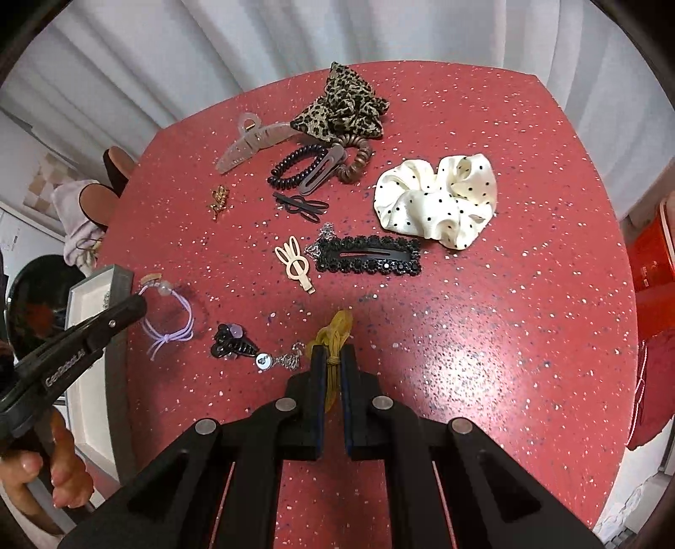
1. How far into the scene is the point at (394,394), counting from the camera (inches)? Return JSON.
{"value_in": 6.5}
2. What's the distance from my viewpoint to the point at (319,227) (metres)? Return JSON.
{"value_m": 0.218}
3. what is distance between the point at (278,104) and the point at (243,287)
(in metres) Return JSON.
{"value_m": 0.271}
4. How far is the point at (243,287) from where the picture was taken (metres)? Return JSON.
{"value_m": 0.222}
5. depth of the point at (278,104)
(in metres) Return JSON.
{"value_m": 0.298}
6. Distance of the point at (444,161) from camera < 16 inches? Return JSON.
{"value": true}
